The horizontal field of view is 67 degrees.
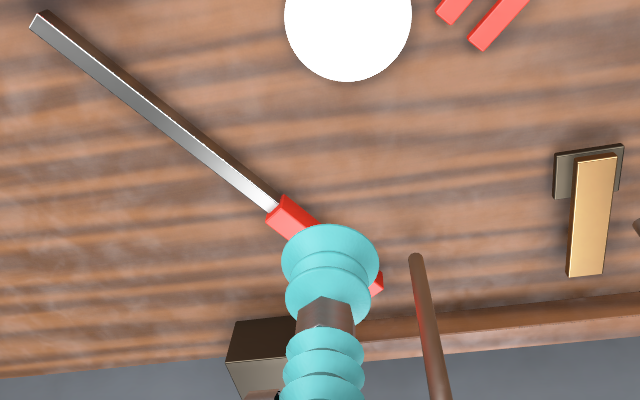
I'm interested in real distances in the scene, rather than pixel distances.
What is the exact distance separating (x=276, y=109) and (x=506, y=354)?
3.638ft

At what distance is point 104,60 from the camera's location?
1.399 ft

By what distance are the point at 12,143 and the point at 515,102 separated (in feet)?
1.60

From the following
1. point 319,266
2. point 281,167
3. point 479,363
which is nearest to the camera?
point 319,266

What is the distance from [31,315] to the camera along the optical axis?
2.045ft

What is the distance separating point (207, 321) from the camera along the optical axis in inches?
24.09

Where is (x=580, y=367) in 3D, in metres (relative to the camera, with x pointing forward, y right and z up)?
(1.214, 0.651, -0.419)

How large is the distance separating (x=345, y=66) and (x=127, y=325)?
436 millimetres

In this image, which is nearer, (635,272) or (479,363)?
(635,272)

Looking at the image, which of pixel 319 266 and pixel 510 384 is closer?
pixel 319 266

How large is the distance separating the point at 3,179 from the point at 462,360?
1157mm

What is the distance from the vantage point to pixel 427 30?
0.41 meters

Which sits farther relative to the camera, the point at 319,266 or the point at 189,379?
the point at 189,379

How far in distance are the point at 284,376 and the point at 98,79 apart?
40.8 cm

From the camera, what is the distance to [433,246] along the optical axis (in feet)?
1.74

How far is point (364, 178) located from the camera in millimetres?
488

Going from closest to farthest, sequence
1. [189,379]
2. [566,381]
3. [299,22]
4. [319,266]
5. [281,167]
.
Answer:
[319,266] → [299,22] → [281,167] → [566,381] → [189,379]

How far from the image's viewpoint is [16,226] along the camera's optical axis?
0.55 m

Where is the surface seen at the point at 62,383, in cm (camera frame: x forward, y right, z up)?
(153.1, -81.2, -57.9)

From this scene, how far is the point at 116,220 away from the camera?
21.01 inches

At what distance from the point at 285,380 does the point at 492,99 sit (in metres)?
0.40

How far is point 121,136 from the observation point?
1.566 feet

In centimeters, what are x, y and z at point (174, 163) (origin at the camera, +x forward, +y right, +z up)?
(49.1, -14.7, 3.7)
